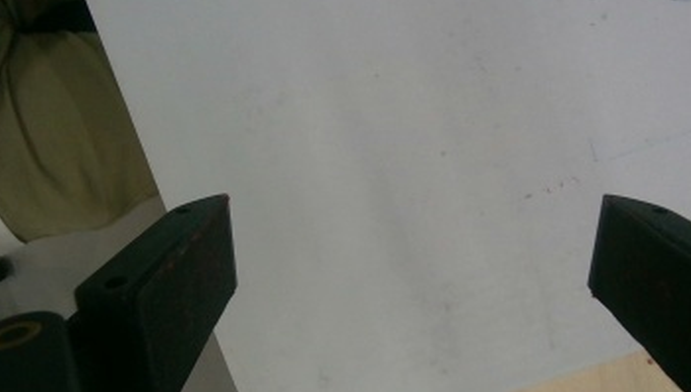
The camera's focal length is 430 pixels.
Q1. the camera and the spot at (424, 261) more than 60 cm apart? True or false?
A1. false

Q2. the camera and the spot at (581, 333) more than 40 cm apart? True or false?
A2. false

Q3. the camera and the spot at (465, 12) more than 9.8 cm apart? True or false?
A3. true

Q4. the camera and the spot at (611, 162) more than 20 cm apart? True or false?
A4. true

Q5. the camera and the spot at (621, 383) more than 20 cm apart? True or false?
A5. true

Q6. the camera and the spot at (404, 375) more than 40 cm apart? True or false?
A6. false

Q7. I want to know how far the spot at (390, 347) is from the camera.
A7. 25.9 cm

